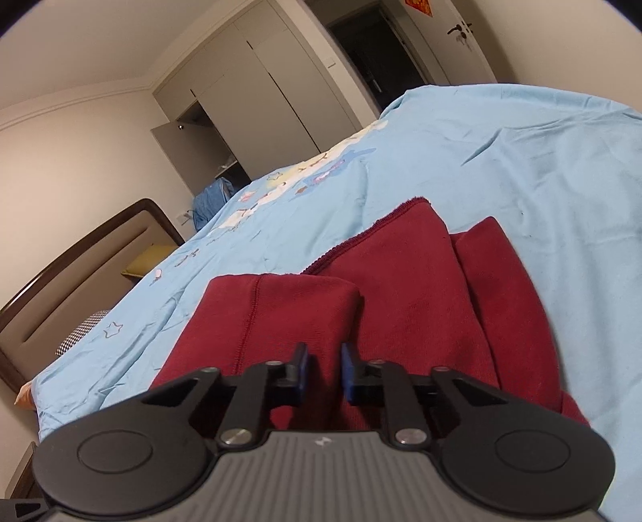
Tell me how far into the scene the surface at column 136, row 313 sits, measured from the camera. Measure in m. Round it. 0.83m
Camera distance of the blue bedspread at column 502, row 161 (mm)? 274mm
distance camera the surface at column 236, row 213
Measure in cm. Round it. 142cm
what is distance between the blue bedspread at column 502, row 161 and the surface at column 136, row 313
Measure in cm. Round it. 103cm
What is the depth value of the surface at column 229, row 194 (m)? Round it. 2.75m
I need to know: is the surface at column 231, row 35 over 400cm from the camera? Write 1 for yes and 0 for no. 0
